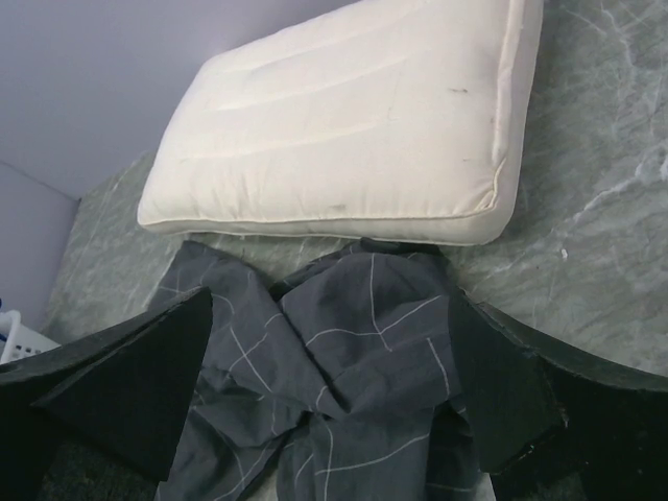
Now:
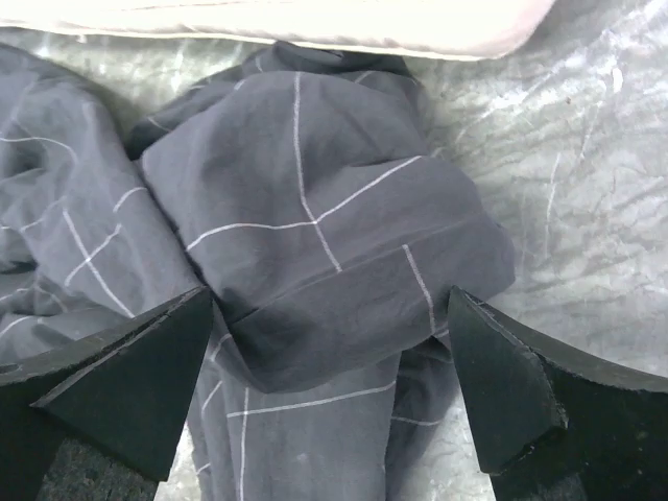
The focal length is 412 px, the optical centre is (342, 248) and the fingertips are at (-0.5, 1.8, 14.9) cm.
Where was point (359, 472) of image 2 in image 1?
out of view
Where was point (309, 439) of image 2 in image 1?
[372, 485]
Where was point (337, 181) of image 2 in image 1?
[394, 311]
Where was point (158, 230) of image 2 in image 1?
[289, 336]
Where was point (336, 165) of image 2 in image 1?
[394, 303]
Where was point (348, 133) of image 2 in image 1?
[400, 284]
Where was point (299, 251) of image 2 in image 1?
[370, 346]
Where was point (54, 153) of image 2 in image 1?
[218, 302]
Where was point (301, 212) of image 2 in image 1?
[372, 327]
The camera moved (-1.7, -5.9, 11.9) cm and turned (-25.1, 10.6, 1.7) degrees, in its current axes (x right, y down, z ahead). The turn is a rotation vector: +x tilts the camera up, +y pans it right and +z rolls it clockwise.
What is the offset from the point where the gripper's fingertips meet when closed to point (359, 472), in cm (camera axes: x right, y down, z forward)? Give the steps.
In image 1: out of view, so can't triangulate
Depth ≈ 17.3 cm
Right of the camera = (x - centre x) * depth / focal length = (359 - 342) * 17.3 / 412 = 0.7 cm
Down from the camera = (y - centre y) * depth / focal length = (472 - 248) * 17.3 / 412 = 9.4 cm
Offset = (right, down, depth) - fingertips = (0.7, 9.4, 17.3) - (-0.5, 1.8, 14.9) = (1.2, 7.6, 2.4) cm
Between the fingers? no
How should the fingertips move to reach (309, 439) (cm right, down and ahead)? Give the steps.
In image 1: (372, 485)
Lens distortion: small
Without the rotation = (372, 485) rotated by (25.1, -10.6, -1.7) degrees = (299, 283)
Parallax in y = 283 - 439 = -156 px
Pixels from centre = 283 - 248 = 35 px
Depth = (focal length * move down - pixels from centre * move ahead) / parallax = (412 * (-5.9) - 35 * 11.9) / (-156) = (-2430.8 - 416.5) / (-156) = -2847.3 / (-156) = 18.3 cm
Right of the camera = (x - centre x) * depth / focal length = (309 - 342) * 18.3 / 412 = -1.5 cm
Down from the camera = (y - centre y) * depth / focal length = (439 - 248) * 18.3 / 412 = 8.5 cm
Offset = (right, down, depth) - fingertips = (-1.5, 8.5, 18.3) - (-0.5, 1.8, 14.9) = (-1.0, 6.7, 3.4) cm
Between the fingers? no
